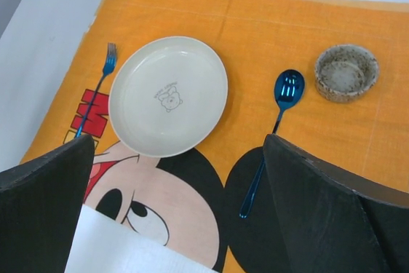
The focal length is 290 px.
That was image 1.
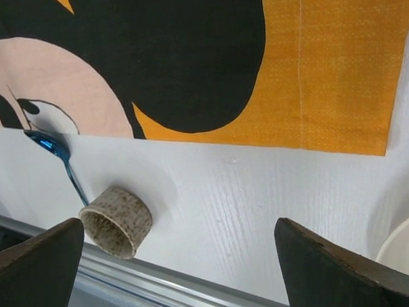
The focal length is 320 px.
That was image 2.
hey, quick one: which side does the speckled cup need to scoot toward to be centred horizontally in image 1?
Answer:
left
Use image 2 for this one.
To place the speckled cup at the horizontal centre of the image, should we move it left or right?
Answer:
right
